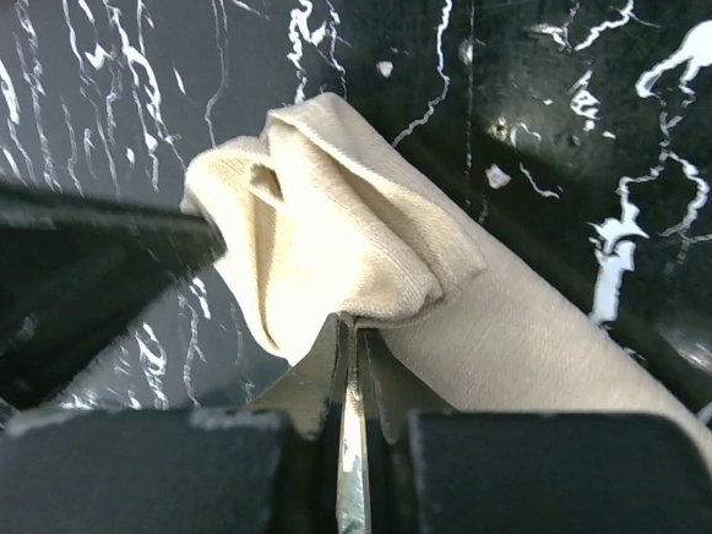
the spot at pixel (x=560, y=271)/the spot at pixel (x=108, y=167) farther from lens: The spot at pixel (x=108, y=167)
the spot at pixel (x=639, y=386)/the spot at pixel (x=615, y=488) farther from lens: The spot at pixel (x=639, y=386)
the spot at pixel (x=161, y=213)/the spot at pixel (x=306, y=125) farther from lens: The spot at pixel (x=161, y=213)
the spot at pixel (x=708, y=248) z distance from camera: 12 centimetres
